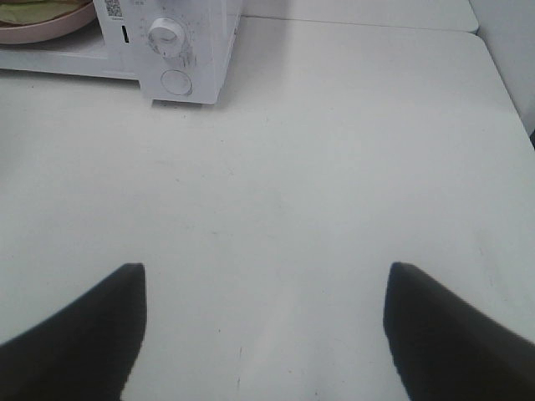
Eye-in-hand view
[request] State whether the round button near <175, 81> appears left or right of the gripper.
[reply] It's left for the round button near <175, 81>.
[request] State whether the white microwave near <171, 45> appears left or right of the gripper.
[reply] It's left for the white microwave near <171, 45>.
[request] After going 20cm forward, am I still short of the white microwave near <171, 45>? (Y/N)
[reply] Y.
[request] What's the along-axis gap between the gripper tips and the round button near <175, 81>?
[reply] That'd be 40.9cm.
